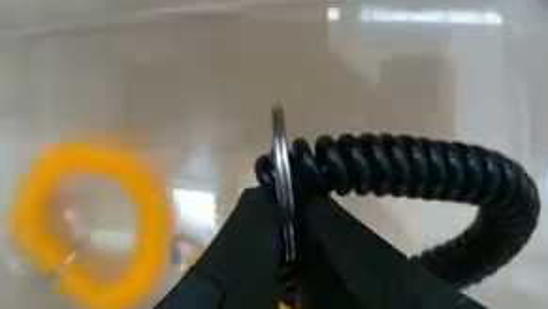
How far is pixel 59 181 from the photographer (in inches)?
7.81

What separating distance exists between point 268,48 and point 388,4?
3.9 cm

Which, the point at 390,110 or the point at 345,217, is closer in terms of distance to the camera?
the point at 345,217

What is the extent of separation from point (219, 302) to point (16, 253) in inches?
6.27

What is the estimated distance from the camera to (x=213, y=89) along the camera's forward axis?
19.4 cm

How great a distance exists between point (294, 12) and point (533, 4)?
73 mm

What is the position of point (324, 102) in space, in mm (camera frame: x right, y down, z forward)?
(16, -17, 195)

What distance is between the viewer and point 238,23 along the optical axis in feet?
0.623

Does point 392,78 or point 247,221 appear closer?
point 247,221

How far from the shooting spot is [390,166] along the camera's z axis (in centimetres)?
11.4

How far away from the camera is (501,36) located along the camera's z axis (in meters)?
0.191

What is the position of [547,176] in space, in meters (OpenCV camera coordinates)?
(0.086, 0.007, 0.200)

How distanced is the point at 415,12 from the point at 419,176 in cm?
8.9

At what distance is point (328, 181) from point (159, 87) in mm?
98

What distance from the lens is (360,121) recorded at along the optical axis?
19.6 centimetres

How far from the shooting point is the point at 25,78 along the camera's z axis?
19.2 cm

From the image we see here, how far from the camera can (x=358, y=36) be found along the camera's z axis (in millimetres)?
191

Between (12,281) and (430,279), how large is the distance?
6.78 inches

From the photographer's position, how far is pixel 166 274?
0.205 meters

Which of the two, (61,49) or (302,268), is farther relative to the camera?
(61,49)

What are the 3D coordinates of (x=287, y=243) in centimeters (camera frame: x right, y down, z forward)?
(0.2, 1.3, 9.3)
